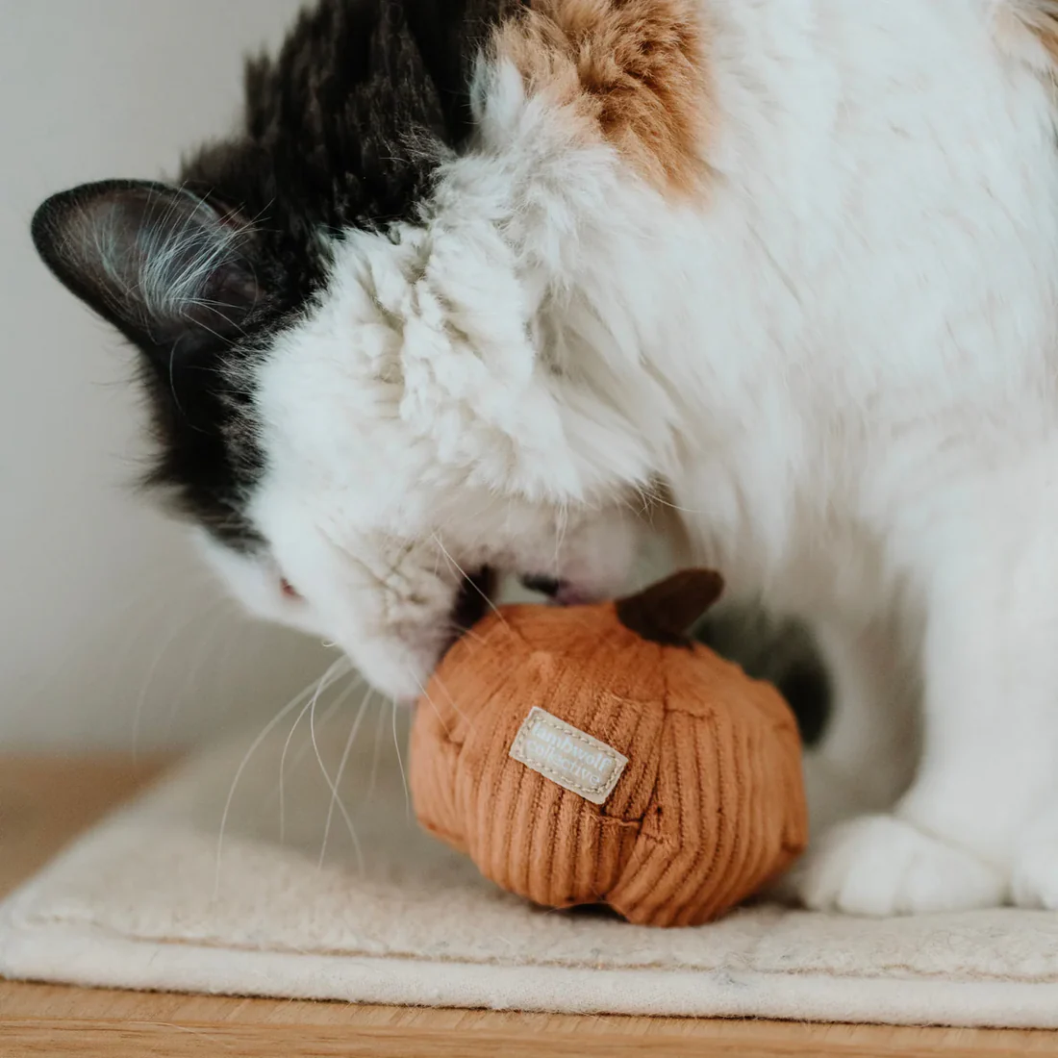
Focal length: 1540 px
Prompt: How far are the orange corduroy toy @ (611, 758) and the point at (468, 213) from each other? Tell me briefly.
Response: Looks like 0.142 meters.

Prompt: How far apart, point to point, are the fabric tag @ (567, 755) and the point at (257, 254)? Tell me briefly.
Response: Somewhere around 0.152 meters.

Prompt: What's the 3D distance the point at (151, 268) to the point at (254, 466)? Tell me briefly.
Response: 0.061 meters

Prompt: Tell me the distance from the viewpoint to the fabric tag. Tell me briefly.
Response: 0.381 meters or so.

Prompt: Quick one: depth of the orange corduroy toy @ (611, 758)? Tell me briefly.
Response: Close to 0.380 meters.

Prompt: Depth to the point at (257, 254), please. Answer in a sentence.
Response: I'd say 0.401 meters.

Prompt: Estimate how far from the lens the point at (468, 213) is. Tell me briefly.
Response: 0.392 meters or so.

Prompt: I need to know if the point at (151, 268) is closer than 1 meter to the camera. Answer yes or no.
Response: yes

